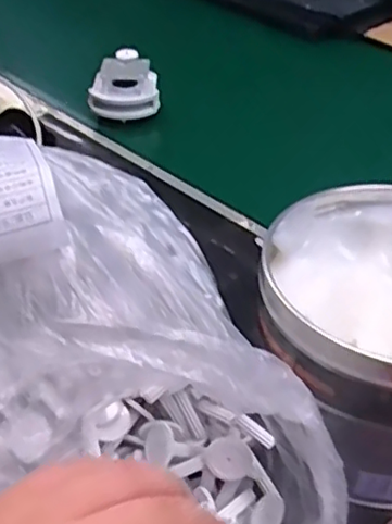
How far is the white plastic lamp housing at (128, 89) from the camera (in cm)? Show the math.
Opposite edges: (124, 47), (124, 122)
Physical size: about 7.0 cm
Size in pixels = 122 - 47 = 75 px
Focal length: about 670 px
Distance = focal length * physical size / size in pixels = 670 * 7.0 / 75 = 62.5 cm
